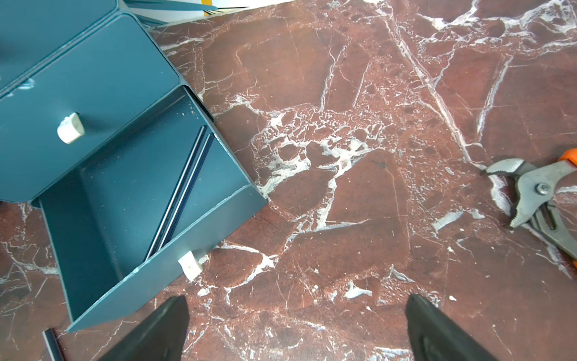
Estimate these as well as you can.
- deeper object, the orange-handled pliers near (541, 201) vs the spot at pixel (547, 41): The spot at pixel (547, 41).
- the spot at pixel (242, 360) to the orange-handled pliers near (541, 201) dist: 311 millimetres.
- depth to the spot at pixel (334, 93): 298 millimetres.
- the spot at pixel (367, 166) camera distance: 260 millimetres.
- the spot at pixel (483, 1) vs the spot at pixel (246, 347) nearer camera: The spot at pixel (246, 347).
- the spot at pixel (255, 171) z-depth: 283 millimetres.
